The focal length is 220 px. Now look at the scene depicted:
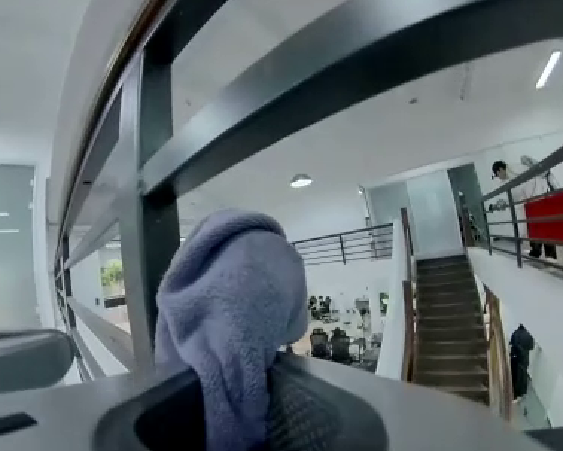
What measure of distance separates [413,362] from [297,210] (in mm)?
5492

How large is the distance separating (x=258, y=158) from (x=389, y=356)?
575.1cm

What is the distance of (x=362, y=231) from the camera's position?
6150 mm

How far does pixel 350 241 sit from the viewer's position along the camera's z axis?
6.537 m

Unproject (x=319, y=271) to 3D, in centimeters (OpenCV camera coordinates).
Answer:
(117.2, 138.8, 681.6)

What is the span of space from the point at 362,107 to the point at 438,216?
411.7 cm

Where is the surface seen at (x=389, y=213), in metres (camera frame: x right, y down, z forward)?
(3.629, -0.422, 7.446)

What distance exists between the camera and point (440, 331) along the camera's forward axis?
140.51 inches

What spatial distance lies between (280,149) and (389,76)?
20.869 ft

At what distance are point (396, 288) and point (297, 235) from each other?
15.008 ft

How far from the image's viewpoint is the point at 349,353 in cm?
563.8

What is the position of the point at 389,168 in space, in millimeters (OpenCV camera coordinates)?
(2886, -1506, 5847)

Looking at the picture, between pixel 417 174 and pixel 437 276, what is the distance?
3780 millimetres

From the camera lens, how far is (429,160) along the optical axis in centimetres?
532.1

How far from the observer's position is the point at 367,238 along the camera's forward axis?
6334 millimetres

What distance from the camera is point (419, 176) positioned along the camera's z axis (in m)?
7.001

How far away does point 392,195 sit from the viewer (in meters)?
7.443

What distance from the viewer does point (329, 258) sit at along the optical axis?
676.2 cm
